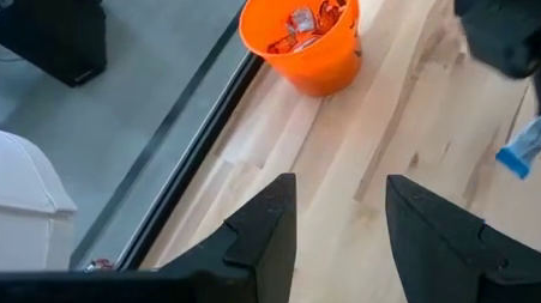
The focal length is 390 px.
Query: Give the two-axis move, ignoring depth, that centers the gripper on the orange basket at (301, 24). Answer in m. Number only. Count right and up as positive.
Result: -0.019, +0.003
Query: How far forward is the orange basket at (301, 24), measured from the fingertips along where the gripper points (m)? Number only.
Result: 0.426
